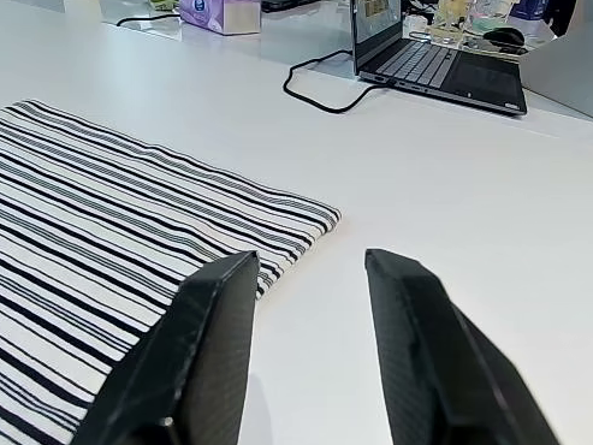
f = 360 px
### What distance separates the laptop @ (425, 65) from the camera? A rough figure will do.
24 inches

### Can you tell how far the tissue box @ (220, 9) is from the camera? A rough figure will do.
26 inches

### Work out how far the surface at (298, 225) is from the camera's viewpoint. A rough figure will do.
10 inches

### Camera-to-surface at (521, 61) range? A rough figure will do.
25 inches

